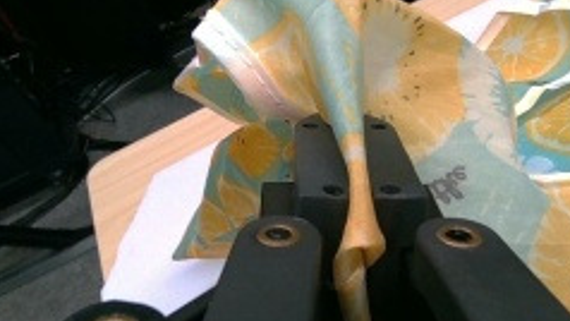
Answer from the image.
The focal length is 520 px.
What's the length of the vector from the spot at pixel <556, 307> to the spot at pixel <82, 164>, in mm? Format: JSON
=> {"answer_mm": 1753}
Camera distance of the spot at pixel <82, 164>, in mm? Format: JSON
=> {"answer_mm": 1679}
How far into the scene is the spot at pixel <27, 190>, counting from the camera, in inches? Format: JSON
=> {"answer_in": 62.1}
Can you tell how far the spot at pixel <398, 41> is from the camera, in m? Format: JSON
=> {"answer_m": 0.143}
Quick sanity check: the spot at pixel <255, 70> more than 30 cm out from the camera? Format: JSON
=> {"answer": false}
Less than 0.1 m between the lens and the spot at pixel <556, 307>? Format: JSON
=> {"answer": true}
